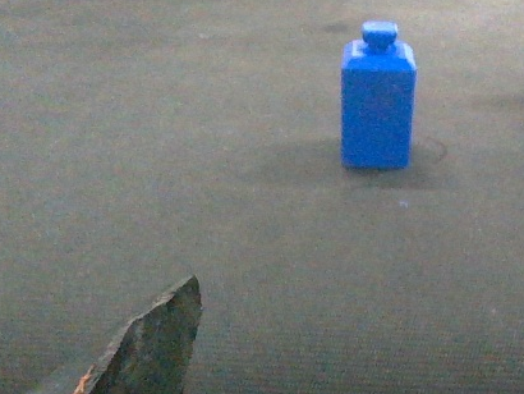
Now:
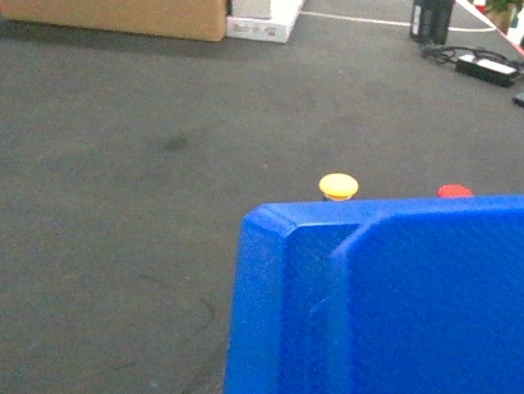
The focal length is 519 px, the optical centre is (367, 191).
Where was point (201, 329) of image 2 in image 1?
[438, 159]
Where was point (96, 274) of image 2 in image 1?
[296, 114]
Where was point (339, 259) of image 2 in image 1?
moved
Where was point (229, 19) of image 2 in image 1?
out of view
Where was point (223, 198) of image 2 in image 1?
hidden
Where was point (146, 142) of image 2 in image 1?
[306, 28]
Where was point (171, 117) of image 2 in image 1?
[323, 12]
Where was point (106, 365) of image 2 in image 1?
[340, 184]
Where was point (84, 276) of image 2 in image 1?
[284, 117]
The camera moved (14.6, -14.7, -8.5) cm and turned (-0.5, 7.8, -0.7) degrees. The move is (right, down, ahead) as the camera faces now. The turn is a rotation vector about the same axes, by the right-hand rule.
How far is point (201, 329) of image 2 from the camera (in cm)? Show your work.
Same point in image 1: (438, 159)
Lens distortion: small
Without the rotation = (438, 159) rotated by (0.5, -7.8, 0.7) degrees = (367, 155)
Disparity in y = 155 - 329 = -174 px
Pixels from centre = 155 - 191 = -36 px
Depth = (focal length * move down - pixels from centre * move ahead) / disparity = (519 * (-14.7) - (-36) * (-8.5)) / (-174) = (-7629.3 - 306) / (-174) = -7935.3 / (-174) = 45.6 cm
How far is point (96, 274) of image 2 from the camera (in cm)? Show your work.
Same point in image 1: (296, 114)
Lens distortion: small
Without the rotation = (296, 114) rotated by (0.5, -7.8, 0.7) degrees = (223, 106)
Disparity in y = 106 - 274 = -168 px
Pixels from centre = 106 - 191 = -85 px
Depth = (focal length * move down - pixels from centre * move ahead) / disparity = (519 * (-14.7) - (-85) * (-8.5)) / (-168) = (-7629.3 - 722.5) / (-168) = -8351.8 / (-168) = 49.7 cm
